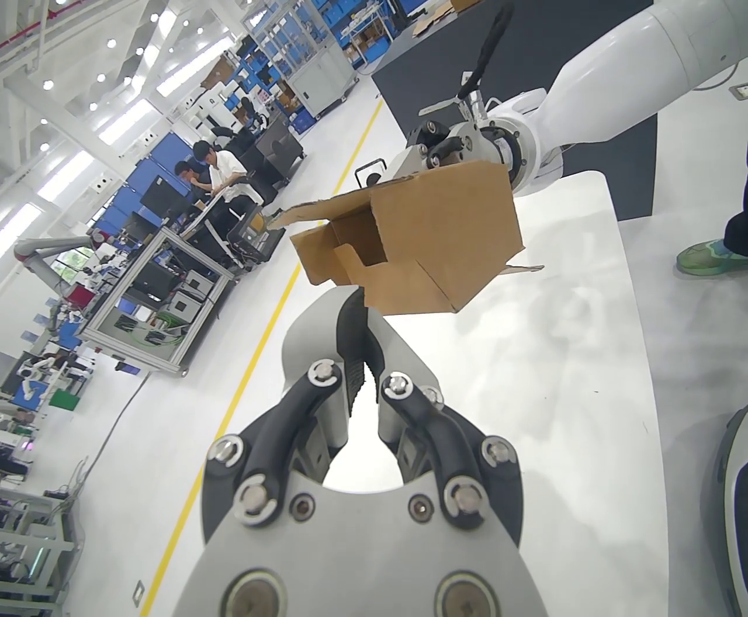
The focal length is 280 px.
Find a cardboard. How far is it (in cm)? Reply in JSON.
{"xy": [424, 241], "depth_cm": 15.4}
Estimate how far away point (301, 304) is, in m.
2.036
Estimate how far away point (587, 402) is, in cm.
31.4
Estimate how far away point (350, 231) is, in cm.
19.9
